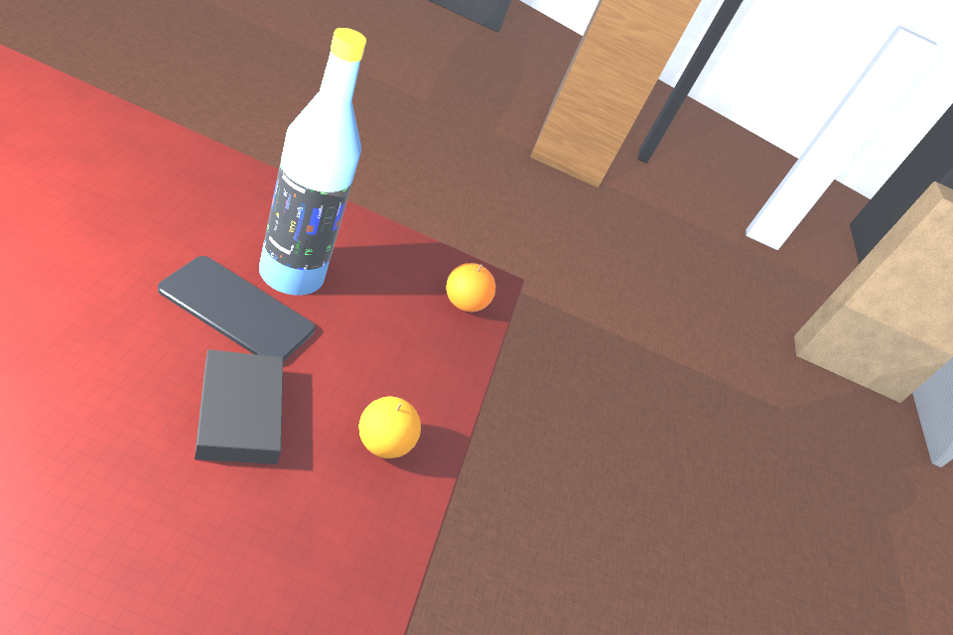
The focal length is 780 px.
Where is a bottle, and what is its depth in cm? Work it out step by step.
Pixel: (315, 177)
Edge pixels: (283, 152), (355, 170)
Size in pixels = sqrt((355 - 283)**2 + (170 - 152)**2) = 74 px
True size ~ 7.2 cm
Distance from the camera = focal length * true size / size in pixels = 780 * 7.2 / 74 = 75.9 cm
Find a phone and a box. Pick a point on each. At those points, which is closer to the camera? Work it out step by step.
Phone: at (236, 309), depth ~ 82.9 cm
Box: at (240, 408), depth ~ 72.5 cm
Comparison: 72.5 < 82.9
Closer to the camera: box
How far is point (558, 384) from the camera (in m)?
2.014
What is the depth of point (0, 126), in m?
0.912
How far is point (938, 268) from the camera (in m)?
2.177
